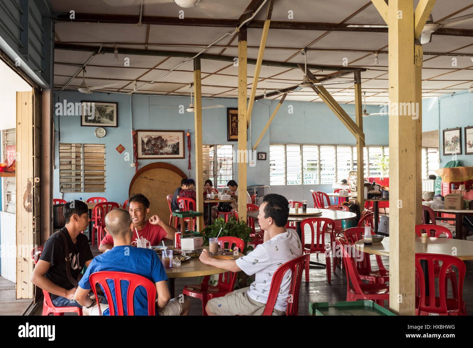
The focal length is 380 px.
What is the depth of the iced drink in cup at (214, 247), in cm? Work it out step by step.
Edges: (213, 237), (213, 255)
Physical size ≈ 16.9 cm
Apparent size = 255 − 237 = 18 px
Depth = focal length × physical size ÷ apparent size = 380 × 16.9 ÷ 18 = 356.8 cm
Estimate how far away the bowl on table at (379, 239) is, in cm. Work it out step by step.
Edges: (371, 237), (384, 237)
Physical size ≈ 13.6 cm
Apparent size = 384 − 371 = 13 px
Depth = focal length × physical size ÷ apparent size = 380 × 13.6 ÷ 13 = 397.5 cm
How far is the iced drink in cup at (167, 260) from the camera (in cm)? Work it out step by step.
Edges: (167, 249), (167, 269)
Physical size ≈ 16.7 cm
Apparent size = 269 − 249 = 20 px
Depth = focal length × physical size ÷ apparent size = 380 × 16.7 ÷ 20 = 317.3 cm
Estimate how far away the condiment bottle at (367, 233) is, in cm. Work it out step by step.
Edges: (367, 224), (367, 245)
Physical size ≈ 21.7 cm
Apparent size = 245 − 224 = 21 px
Depth = focal length × physical size ÷ apparent size = 380 × 21.7 ÷ 21 = 392.7 cm
